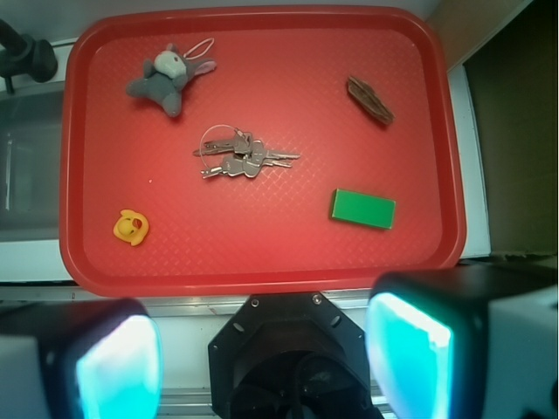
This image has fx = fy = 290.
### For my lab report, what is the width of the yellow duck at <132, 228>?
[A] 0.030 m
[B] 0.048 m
A

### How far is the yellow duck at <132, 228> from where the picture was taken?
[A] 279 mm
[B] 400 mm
A

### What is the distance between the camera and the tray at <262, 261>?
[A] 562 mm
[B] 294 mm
B

